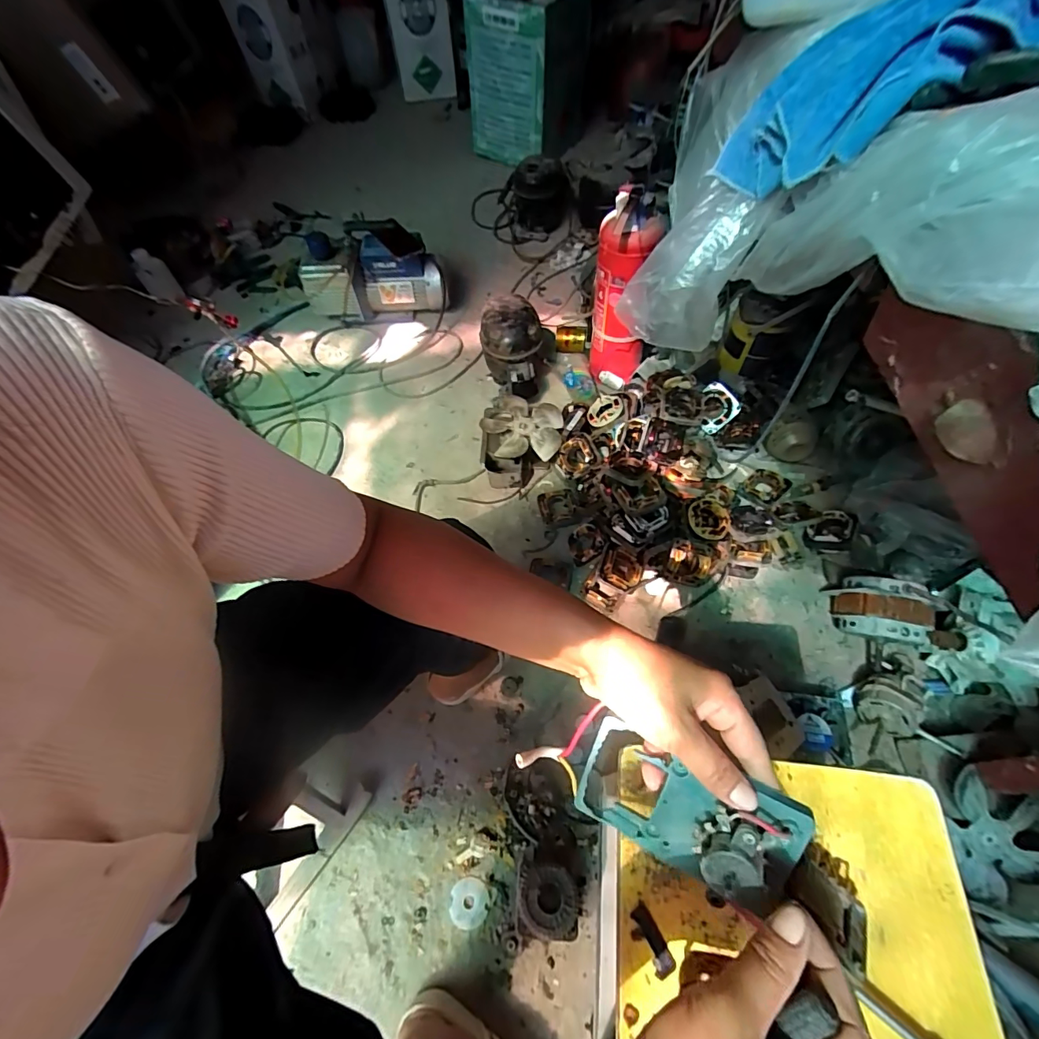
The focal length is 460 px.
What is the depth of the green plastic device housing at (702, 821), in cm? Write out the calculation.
Opposite edges: (586, 760), (798, 864)
True size: about 14.9 cm
Size in pixels = sqrt((798 - 586)^2 + (864 - 760)^2) = 236 px
Distance = focal length * true size / size in pixels = 460 * 14.9 / 236 = 29.0 cm
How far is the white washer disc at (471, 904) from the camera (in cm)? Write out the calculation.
Opposite edges: (468, 876), (468, 931)
True size: about 8.1 cm
Size in pixels = 931 - 876 = 55 px
Distance = focal length * true size / size in pixels = 460 * 8.1 / 55 = 67.7 cm
